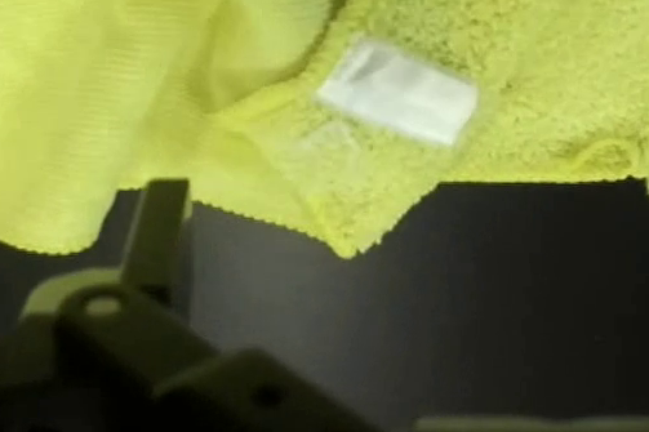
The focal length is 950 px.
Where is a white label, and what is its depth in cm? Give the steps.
Pixel: (387, 88)
Edges: (339, 65), (465, 125)
Span in the image = √((465 − 339)² + (125 − 65)²) = 140 px
Real span ≈ 3.4 cm
Distance from the camera = focal length × real span ÷ span in the image = 950 × 3.4 ÷ 140 = 23.1 cm
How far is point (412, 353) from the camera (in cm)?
29.2
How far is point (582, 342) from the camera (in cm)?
28.3
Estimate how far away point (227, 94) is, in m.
0.226
